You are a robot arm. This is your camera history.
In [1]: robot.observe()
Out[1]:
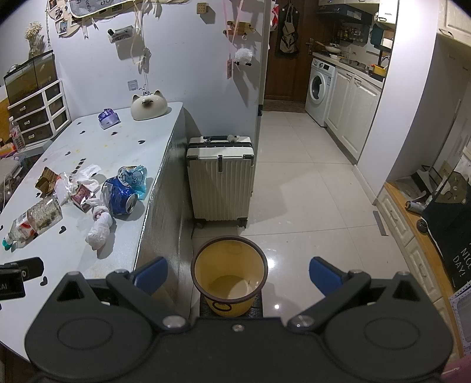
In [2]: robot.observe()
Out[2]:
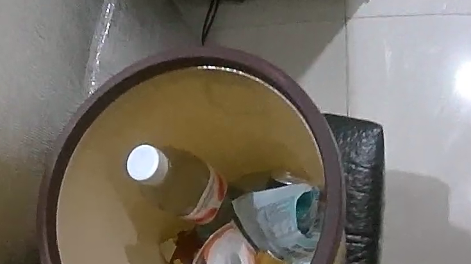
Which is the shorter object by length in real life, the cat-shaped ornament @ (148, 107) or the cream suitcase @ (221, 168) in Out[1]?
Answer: the cat-shaped ornament
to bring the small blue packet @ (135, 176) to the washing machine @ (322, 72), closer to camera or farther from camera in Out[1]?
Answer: farther
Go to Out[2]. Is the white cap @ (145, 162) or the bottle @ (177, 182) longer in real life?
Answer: the bottle
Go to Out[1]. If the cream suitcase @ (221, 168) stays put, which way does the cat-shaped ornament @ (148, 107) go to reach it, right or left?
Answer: right
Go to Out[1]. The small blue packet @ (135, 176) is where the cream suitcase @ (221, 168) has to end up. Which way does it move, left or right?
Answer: left
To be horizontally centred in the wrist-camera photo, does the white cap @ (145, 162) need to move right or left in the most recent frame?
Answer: right
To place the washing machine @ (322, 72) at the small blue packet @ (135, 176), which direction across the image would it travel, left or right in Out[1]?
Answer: left
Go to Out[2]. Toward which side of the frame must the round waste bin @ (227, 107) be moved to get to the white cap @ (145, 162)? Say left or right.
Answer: left
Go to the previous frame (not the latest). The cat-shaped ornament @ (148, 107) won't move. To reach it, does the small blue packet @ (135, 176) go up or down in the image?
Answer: up
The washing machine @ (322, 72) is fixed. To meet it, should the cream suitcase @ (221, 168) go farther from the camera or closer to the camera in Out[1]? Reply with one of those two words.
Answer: farther
